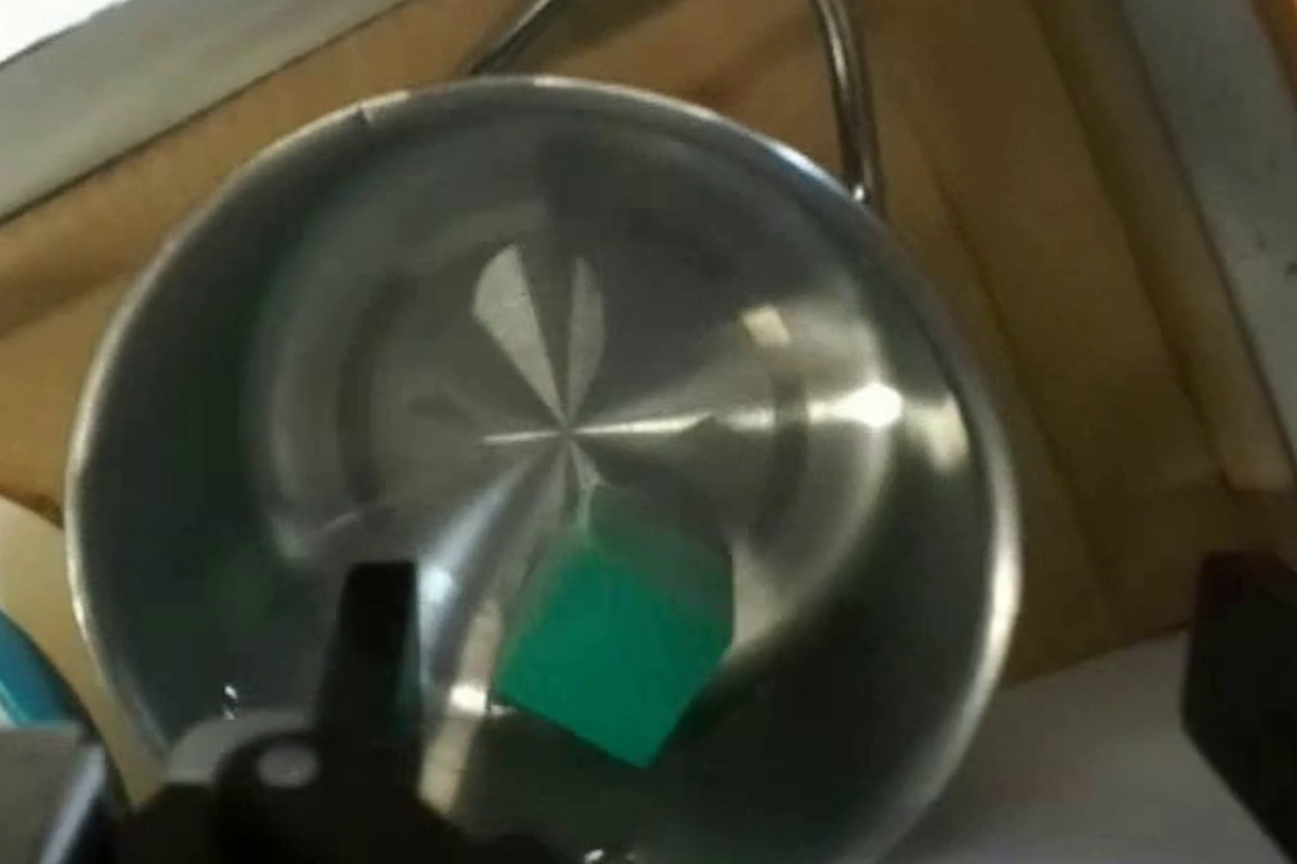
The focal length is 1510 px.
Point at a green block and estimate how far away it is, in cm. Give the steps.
Position in the image: (617, 629)
Edge pixels: (570, 733), (682, 533)
Apparent size = √((682 − 570)² + (733 − 533)²) = 229 px
Real size ≈ 3.7 cm
Distance from the camera = focal length × real size ÷ apparent size = 1510 × 3.7 ÷ 229 = 24.4 cm
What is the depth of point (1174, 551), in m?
0.240
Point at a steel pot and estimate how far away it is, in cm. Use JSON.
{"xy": [359, 312], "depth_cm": 24.5}
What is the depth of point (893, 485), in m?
0.231
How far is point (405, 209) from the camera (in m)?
0.231
